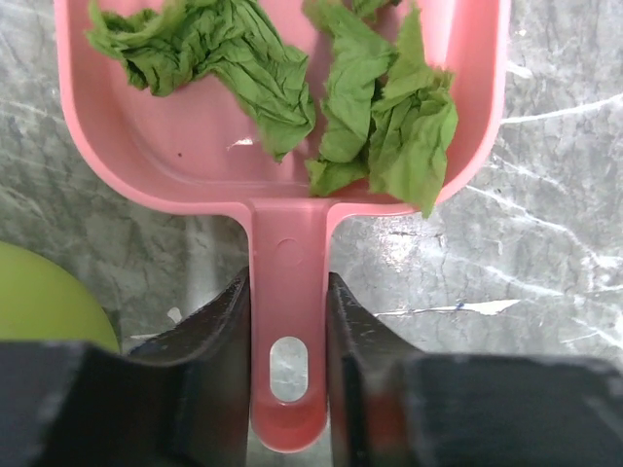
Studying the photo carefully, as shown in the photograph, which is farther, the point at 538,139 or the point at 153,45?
the point at 538,139

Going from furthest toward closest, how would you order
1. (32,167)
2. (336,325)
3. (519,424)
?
(32,167) → (336,325) → (519,424)

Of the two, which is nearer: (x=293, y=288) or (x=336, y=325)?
(x=336, y=325)

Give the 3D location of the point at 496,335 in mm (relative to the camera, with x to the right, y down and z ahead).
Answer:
(87, 46, 176)

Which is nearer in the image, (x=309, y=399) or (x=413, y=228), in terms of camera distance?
(x=309, y=399)

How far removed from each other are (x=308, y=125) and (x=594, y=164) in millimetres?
124

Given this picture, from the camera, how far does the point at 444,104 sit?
0.12 metres

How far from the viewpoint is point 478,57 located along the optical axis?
0.13 m

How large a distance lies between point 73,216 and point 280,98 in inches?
3.75

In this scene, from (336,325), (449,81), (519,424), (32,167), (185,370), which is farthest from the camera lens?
(32,167)

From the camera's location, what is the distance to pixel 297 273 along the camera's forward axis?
12.3cm

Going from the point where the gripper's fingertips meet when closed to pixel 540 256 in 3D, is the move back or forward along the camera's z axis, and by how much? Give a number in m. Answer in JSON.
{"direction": "forward", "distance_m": 0.018}

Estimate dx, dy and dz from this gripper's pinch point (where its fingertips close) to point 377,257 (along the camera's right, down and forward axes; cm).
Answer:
(3.4, -0.9, 1.3)

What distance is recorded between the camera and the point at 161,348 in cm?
7.5

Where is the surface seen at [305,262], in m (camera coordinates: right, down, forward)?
(-0.002, 0.008, 0.122)

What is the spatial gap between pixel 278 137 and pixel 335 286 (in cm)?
5.5

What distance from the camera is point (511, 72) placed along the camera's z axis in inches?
5.85

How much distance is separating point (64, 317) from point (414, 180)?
11.2 cm

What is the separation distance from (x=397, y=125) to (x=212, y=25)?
70 mm

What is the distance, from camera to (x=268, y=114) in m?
0.13

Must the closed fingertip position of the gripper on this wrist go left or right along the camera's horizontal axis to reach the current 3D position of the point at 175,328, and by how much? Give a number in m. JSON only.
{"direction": "left", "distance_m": 0.026}

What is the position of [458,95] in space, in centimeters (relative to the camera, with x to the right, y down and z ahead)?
(5.3, -5.0, 13.5)

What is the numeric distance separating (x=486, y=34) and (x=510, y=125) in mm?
43

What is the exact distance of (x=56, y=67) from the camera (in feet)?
0.45

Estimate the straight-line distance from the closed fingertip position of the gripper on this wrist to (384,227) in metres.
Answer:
0.04

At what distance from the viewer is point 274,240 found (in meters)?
0.12

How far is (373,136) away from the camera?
0.406 feet
